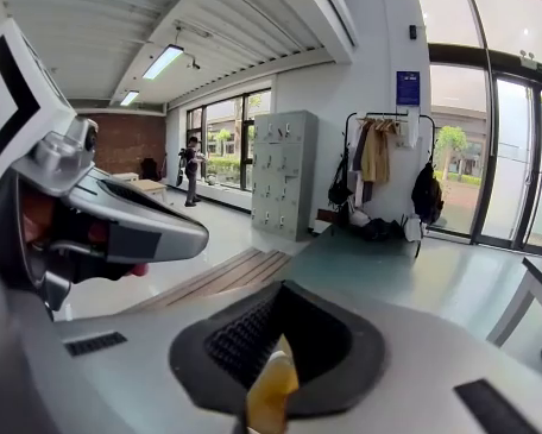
> Tell me the distance from the camera to point (142, 113). (Unit: feet) No need to be exact. Answer in a sentence.
From where the picture was taken, point (142, 113) is about 13 ft away.
> Tell me the distance from the camera to point (385, 54). (Unit: feet) No need to be exact. Answer in a sentence.
From where the picture was taken, point (385, 54) is about 4 ft away.
> Tell me the distance from the camera to point (168, 81). (Unit: feet) No need to be exact. Answer in a sentence.
From where the picture was taken, point (168, 81) is about 10 ft away.
> Tell me the distance from the camera to point (386, 180). (Unit: feet) No need to be exact. Answer in a sentence.
From where the picture was taken, point (386, 180) is about 6 ft away.
